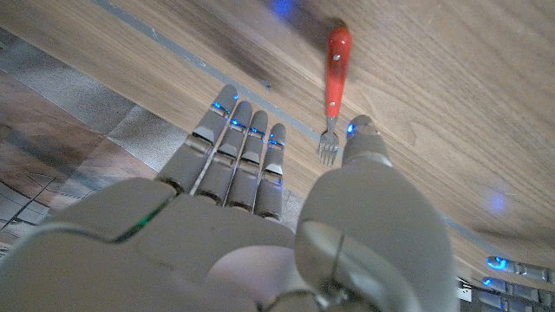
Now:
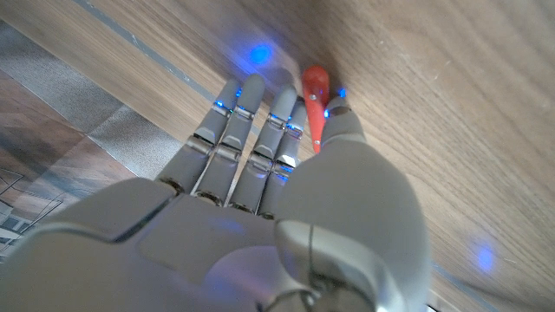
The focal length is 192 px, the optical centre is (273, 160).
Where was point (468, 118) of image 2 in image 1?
[460, 55]
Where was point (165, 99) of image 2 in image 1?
[179, 90]
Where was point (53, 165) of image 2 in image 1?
[79, 166]
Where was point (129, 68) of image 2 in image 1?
[145, 64]
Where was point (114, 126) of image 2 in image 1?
[129, 126]
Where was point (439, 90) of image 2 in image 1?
[433, 33]
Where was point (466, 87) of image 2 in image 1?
[455, 26]
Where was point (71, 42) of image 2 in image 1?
[88, 46]
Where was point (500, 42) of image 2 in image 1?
out of view
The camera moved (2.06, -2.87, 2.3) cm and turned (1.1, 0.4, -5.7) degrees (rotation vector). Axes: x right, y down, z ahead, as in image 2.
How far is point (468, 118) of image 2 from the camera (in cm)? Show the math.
Match in image 1: (460, 55)
Lens distortion: small, but non-square pixels can throw off triangulation
Estimated depth ≈ 11.1 cm
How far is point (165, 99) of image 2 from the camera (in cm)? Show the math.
Match in image 1: (179, 90)
Lens distortion: small
Without the rotation = (179, 90) rotated by (-1.1, -0.4, 5.7) degrees = (185, 85)
Disparity in x = 185 − 165 = 20 px
Pixels from centre = 185 − 273 = -88 px
Depth = (focal length × move right − pixels from centre × move ahead) ÷ disparity = (192 × 2.06 − (-88) × 2.3) ÷ 20 = (395.52 − (-202.4)) ÷ 20 = 597.92 ÷ 20 = 29.9 cm
